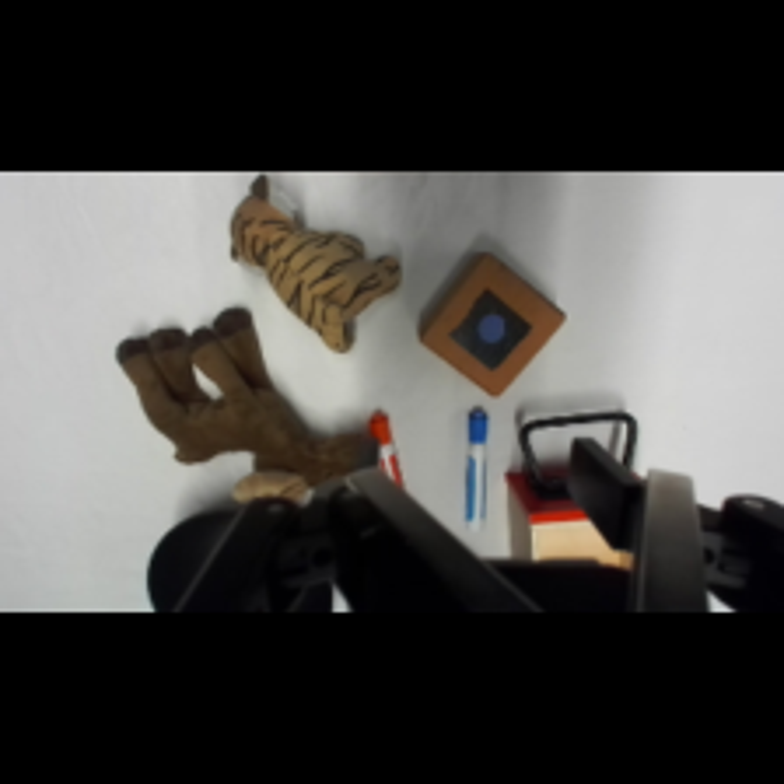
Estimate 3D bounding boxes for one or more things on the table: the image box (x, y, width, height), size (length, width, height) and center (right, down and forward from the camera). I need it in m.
brown plush toy: [231, 178, 171, 176], [0.128, 0.078, 0.083], [-0.066, -0.102, 0.338] m
brown plush toy: [119, 308, 249, 192], [0.212, 0.128, 0.059], [-0.140, 0.018, 0.386] m

